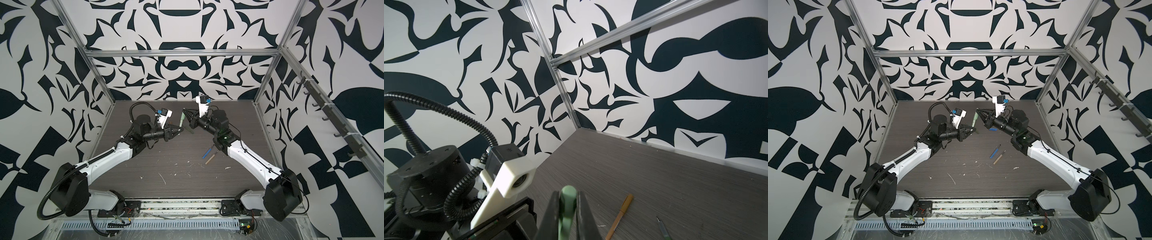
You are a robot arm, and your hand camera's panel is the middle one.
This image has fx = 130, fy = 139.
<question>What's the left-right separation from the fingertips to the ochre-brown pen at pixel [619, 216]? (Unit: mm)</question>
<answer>right 149 millimeters</answer>
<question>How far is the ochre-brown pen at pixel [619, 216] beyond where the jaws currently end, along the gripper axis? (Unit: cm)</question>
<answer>16.0 centimeters</answer>
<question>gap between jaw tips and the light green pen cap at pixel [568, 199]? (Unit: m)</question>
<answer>0.012 meters</answer>
